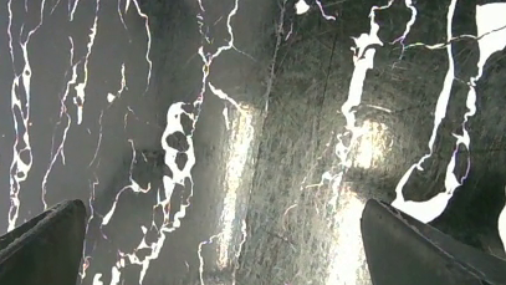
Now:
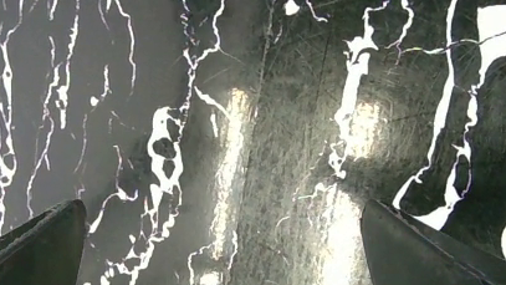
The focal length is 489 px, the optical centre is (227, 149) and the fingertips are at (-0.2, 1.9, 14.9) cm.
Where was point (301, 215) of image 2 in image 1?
[308, 203]
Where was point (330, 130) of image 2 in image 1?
[336, 121]
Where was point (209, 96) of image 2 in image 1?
[222, 91]
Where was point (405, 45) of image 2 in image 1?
[409, 41]
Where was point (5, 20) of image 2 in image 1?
[26, 21]
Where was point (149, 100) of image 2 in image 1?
[164, 95]
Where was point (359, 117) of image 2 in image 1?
[365, 109]
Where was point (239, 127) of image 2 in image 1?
[250, 120]
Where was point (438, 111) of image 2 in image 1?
[439, 102]
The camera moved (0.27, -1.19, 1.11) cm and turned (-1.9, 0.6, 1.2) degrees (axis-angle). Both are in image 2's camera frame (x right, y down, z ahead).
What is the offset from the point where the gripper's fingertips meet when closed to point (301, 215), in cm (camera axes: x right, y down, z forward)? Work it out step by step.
Same point in image 1: (308, 203)
Lens distortion: small
Corrected for the turn = (308, 203) rotated by (1.9, -0.6, -1.2) degrees = (303, 185)
Disparity in y = 185 - 215 = -30 px
Pixels from centre = 185 - 149 = 36 px
Depth = (focal length · move down - pixels from centre · move ahead) / disparity = (489 · (-1.19) - 36 · 1.11) / (-30) = (-581.91 - 39.96) / (-30) = -621.87 / (-30) = 20.7 cm
Right of the camera = (x - centre x) · depth / focal length = (301 - 227) · 20.7 / 489 = 3.1 cm
Down from the camera = (y - centre y) · depth / focal length = (215 - 149) · 20.7 / 489 = 2.8 cm
Offset = (right, down, depth) - fingertips = (3.1, 2.8, 20.7) - (-0.2, 1.9, 14.9) = (3.3, 0.9, 5.8) cm
If I closed now, would that point be between the fingertips? no
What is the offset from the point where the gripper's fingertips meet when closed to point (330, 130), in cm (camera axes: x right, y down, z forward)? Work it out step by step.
Same point in image 1: (336, 121)
Lens distortion: small
Corrected for the turn = (336, 121) rotated by (1.9, -0.6, -1.2) degrees = (330, 103)
Disparity in y = 103 - 130 = -27 px
Pixels from centre = 103 - 149 = -46 px
Depth = (focal length · move down - pixels from centre · move ahead) / disparity = (489 · (-1.19) - (-46) · 1.11) / (-27) = (-581.91 - (-51.06)) / (-27) = -530.85 / (-27) = 19.7 cm
Right of the camera = (x - centre x) · depth / focal length = (330 - 227) · 19.7 / 489 = 4.1 cm
Down from the camera = (y - centre y) · depth / focal length = (130 - 149) · 19.7 / 489 = -0.8 cm
Offset = (right, down, depth) - fingertips = (4.1, -0.8, 19.7) - (-0.2, 1.9, 14.9) = (4.3, -2.7, 4.8) cm
If I closed now, would that point be between the fingertips? no
